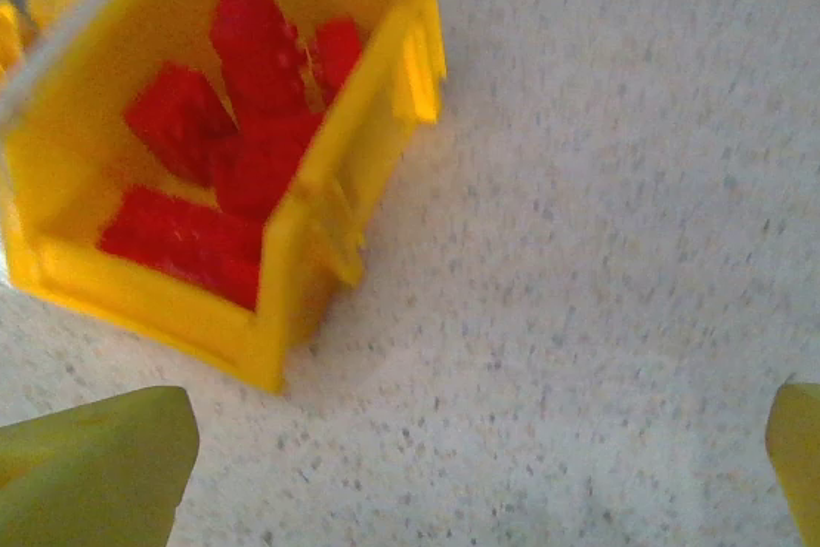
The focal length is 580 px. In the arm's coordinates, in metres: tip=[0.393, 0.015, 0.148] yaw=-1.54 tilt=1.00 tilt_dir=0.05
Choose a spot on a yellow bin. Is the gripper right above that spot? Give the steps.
Yellow bin: at (343, 181)
Going straight down, the gripper lands at: (493, 488)
Gap right in the image ~ -0.048 m
Gap up in the image ~ 0.093 m
Image right, in the arm's axes = (cos(yaw), sin(yaw)) = (cos(-1.54), sin(-1.54)) = (0.031, -1.000)
Image up, in the arm's axes = (-sin(yaw), cos(yaw)) = (1.000, 0.031)
Move = gap right * image right + gap up * image up = -0.048 * (0.031, -1.000) + 0.093 * (1.000, 0.031) = (0.092, 0.051) m
Goal = tip + move = (0.393, 0.015) + (0.092, 0.051) = (0.485, 0.066) m
Length of the move = sqrt(0.092**2 + 0.051**2) = 0.105 m
Lined up (within 0.02 m)? 0.105 >= 0.02, so no
